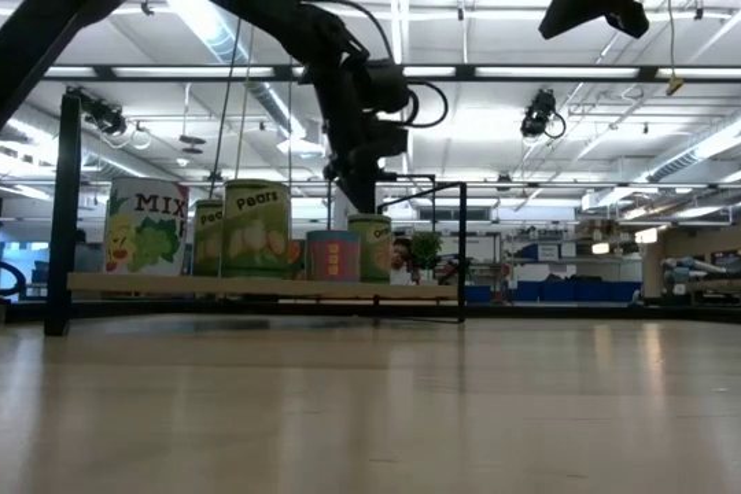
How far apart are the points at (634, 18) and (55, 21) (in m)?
0.59
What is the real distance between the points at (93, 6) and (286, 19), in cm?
20.1
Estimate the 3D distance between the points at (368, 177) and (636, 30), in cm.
36.6
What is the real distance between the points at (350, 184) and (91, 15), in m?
0.33
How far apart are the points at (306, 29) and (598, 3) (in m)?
0.34
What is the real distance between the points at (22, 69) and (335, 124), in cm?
31.5
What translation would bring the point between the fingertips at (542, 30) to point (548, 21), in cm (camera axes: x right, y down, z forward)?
0.2, -0.4, -1.3
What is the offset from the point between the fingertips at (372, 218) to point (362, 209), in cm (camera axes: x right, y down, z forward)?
-1.2, -1.3, -1.4
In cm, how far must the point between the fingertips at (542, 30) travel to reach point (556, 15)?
2.3
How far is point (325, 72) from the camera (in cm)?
58.8
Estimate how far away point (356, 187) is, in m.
0.61
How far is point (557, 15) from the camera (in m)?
0.47
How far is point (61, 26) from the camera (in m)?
0.43
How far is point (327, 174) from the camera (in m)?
0.67
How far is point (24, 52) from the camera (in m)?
0.42
